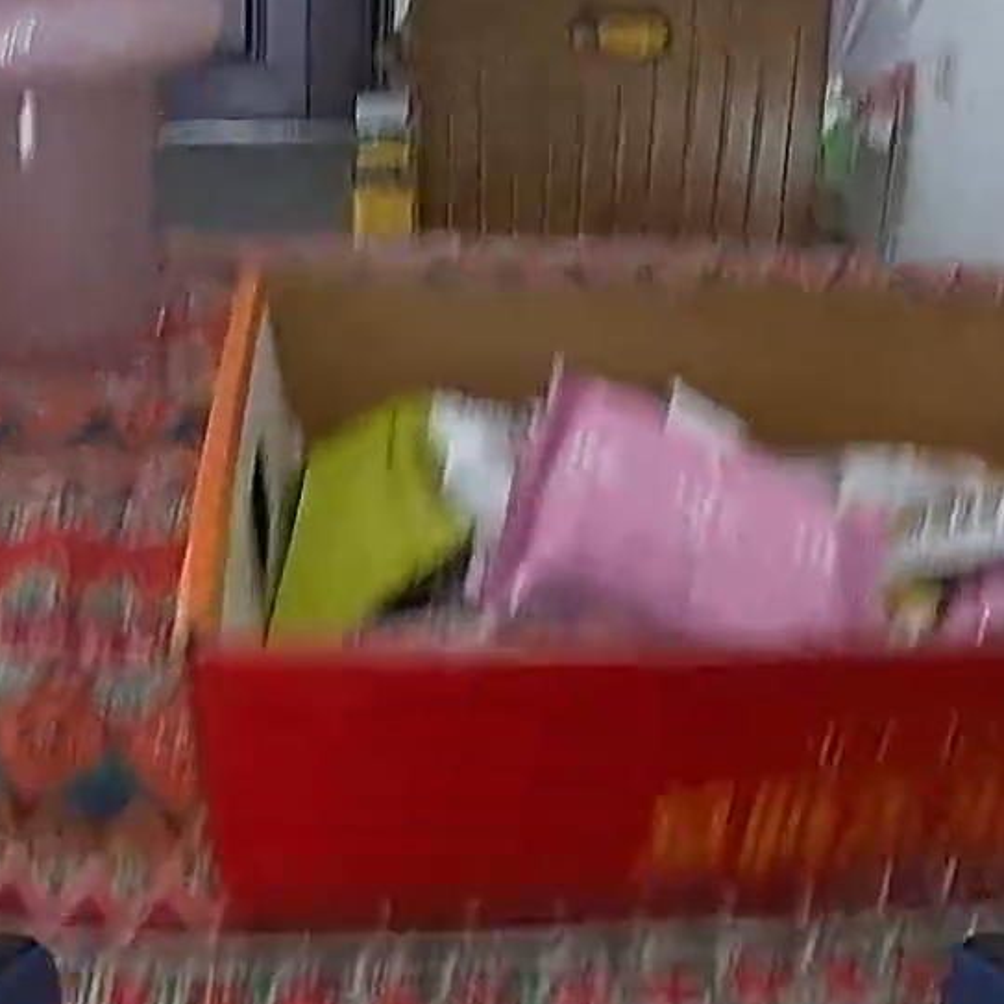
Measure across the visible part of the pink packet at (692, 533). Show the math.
True size ≈ 8.5 cm
Endpoints: (514, 489), (880, 581)
Size in pixels = sqrt((880 - 514)^2 + (581 - 489)^2) = 377 px
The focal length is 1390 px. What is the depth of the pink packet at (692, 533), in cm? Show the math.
Distance = focal length * true size / size in pixels = 1390 * 8.5 / 377 = 31.3 cm
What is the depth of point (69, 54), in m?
0.47
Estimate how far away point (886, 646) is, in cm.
25.3
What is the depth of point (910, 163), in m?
2.06
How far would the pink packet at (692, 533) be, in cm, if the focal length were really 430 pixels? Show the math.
Distance = focal length * true size / size in pixels = 430 * 8.5 / 377 = 9.7 cm
